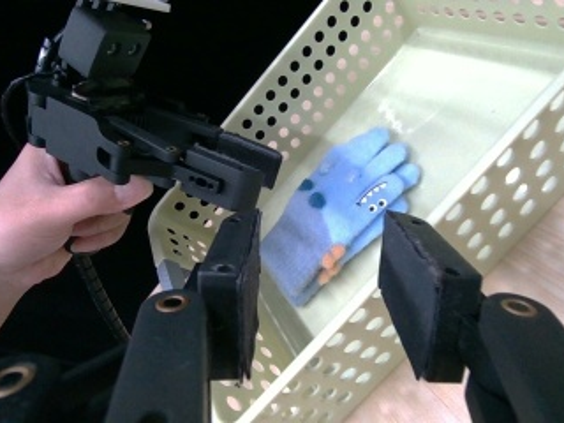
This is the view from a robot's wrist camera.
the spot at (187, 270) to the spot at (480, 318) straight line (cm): 24.1
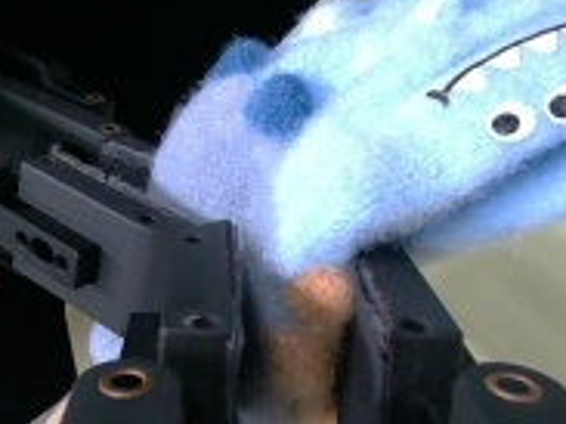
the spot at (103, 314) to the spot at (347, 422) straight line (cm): 4.5
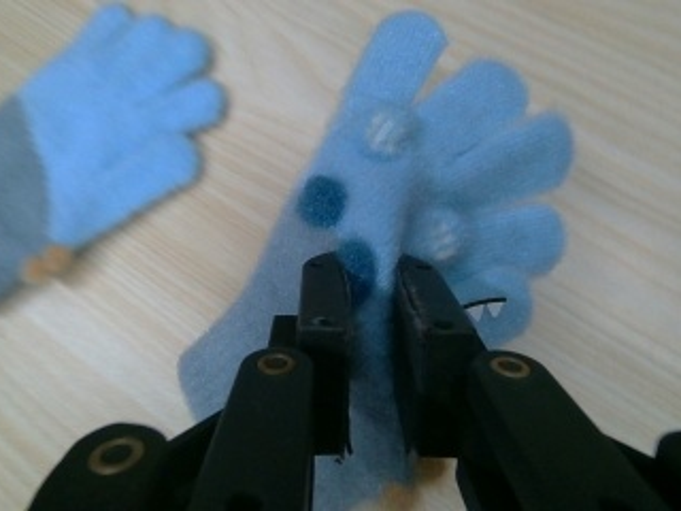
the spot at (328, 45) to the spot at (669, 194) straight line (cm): 14.0
